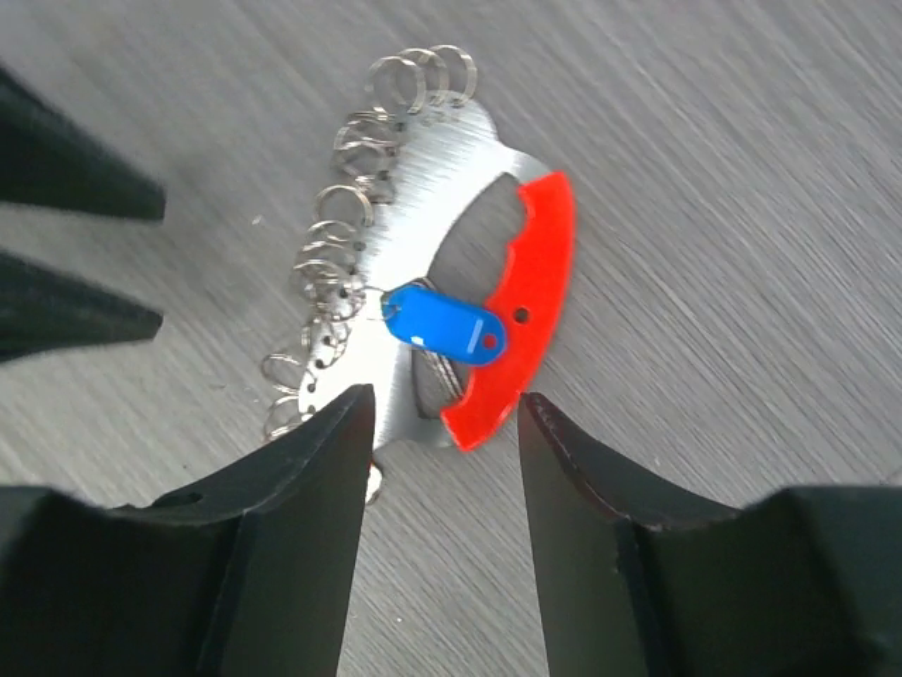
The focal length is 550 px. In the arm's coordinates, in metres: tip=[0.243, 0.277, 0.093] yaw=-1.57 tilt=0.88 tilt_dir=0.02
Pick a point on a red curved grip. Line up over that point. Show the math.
Red curved grip: at (527, 299)
Going straight down, the gripper lands at: (450, 383)
Gap right in the picture ≈ 0.031 m
Gap up in the picture ≈ 0.033 m
Picture right, in the arm's axes = (cos(yaw), sin(yaw)) = (cos(-1.57), sin(-1.57)) = (0.001, -1.000)
Picture up, in the arm's axes = (-sin(yaw), cos(yaw)) = (1.000, 0.001)
Move = gap right × picture right + gap up × picture up = 0.031 × (0.001, -1.000) + 0.033 × (1.000, 0.001) = (0.033, -0.031) m
New position = tip + move = (0.243, 0.277) + (0.033, -0.031) = (0.276, 0.246) m
Length of the move = √(0.033² + (-0.031)²) = 0.045 m
Lined up already (within 0.02 m)? 0.045 ≥ 0.02, so no
